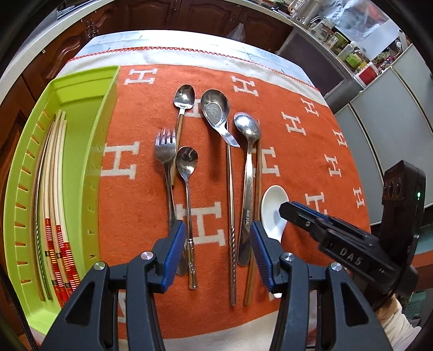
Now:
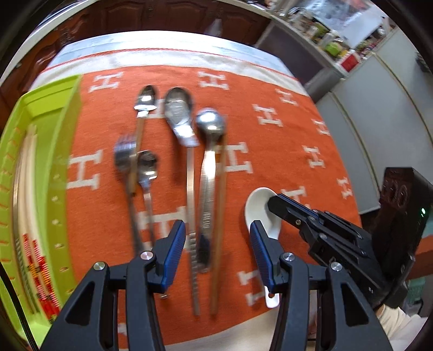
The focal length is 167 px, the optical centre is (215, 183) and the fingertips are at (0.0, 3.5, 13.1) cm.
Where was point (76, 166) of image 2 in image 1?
[112, 155]
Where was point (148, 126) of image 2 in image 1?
[186, 123]
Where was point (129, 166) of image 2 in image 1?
[169, 160]
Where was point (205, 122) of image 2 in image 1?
[243, 126]
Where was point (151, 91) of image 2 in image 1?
[188, 90]
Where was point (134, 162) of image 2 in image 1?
[173, 157]
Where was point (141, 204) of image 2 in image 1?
[180, 197]
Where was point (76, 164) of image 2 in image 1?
[111, 153]
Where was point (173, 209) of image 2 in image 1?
[210, 204]
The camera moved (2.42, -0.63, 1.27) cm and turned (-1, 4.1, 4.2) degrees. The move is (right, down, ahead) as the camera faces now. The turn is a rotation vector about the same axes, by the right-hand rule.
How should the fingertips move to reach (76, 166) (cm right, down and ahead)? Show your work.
In image 1: (112, 155)
Lens distortion: too large to triangulate
Depth ~ 13.2 cm
Right of the camera ~ -14.8 cm
Down from the camera ~ -1.8 cm
Offset = (right, down, depth) - fingertips = (-14.8, -1.8, 13.2) - (0.0, 3.5, 13.1) = (-14.8, -5.3, 0.1) cm
Between the fingers? no
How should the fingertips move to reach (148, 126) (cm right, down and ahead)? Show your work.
In image 1: (186, 123)
Lens distortion: too large to triangulate
Depth ~ 17.5 cm
Right of the camera ~ -7.8 cm
Down from the camera ~ -6.7 cm
Offset = (right, down, depth) - fingertips = (-7.8, -6.7, 17.5) - (0.0, 3.5, 13.1) = (-7.8, -10.2, 4.4) cm
Between the fingers? no
